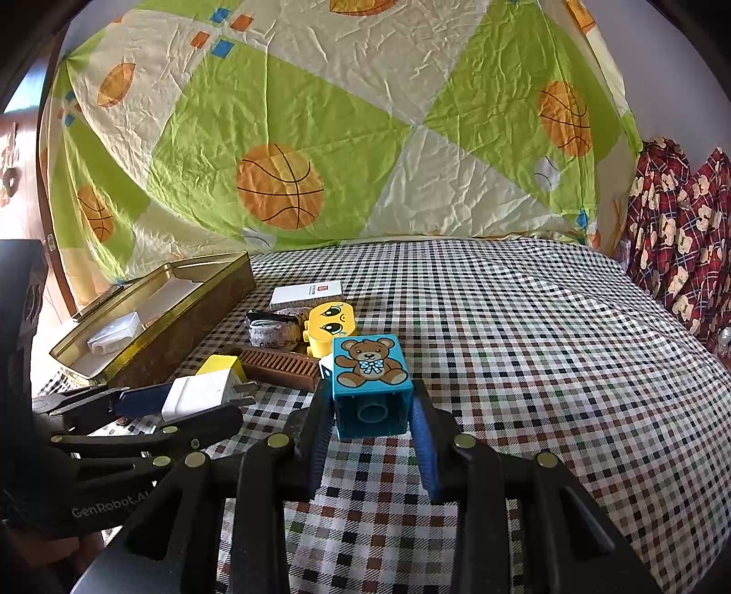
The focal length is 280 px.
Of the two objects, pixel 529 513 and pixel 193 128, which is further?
pixel 193 128

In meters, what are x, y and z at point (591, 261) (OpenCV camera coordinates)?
(0.374, -0.090, 0.358)

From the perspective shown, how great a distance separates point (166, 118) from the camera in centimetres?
32.6

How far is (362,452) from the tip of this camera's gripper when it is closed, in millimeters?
48

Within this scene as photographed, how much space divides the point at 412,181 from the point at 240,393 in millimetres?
404

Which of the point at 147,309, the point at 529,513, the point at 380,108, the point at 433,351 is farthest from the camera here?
the point at 380,108

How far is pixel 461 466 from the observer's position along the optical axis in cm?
6.8

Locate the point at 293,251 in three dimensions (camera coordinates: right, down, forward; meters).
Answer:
(-0.141, -0.119, 0.506)

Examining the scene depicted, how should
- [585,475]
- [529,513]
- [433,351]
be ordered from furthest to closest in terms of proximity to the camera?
[433,351] → [585,475] → [529,513]

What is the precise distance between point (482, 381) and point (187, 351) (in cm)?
27.5

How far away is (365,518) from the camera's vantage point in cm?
11.3

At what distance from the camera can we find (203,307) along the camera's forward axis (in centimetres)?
27.0

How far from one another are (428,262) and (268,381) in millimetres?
284

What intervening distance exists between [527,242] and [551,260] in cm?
7.6

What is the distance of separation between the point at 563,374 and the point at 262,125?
522 millimetres

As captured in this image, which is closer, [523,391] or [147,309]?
[523,391]

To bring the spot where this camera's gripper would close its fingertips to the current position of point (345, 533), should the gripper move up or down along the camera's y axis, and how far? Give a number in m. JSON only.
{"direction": "down", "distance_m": 0.069}

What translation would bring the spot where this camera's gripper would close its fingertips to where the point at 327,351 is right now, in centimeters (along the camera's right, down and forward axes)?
(-3.1, -0.9, 7.4)

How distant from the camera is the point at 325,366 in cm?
17.6

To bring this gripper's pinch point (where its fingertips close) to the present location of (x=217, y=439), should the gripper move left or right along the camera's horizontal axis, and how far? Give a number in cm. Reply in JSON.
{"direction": "left", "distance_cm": 7.8}

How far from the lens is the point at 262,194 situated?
1.394ft

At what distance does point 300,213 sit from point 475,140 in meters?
0.323

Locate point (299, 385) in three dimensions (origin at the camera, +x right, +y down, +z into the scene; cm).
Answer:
(-5.0, 5.2, 19.6)

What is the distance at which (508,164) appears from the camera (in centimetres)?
39.4

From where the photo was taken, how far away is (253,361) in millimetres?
207

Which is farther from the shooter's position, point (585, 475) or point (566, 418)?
point (566, 418)

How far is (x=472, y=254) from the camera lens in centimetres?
40.9
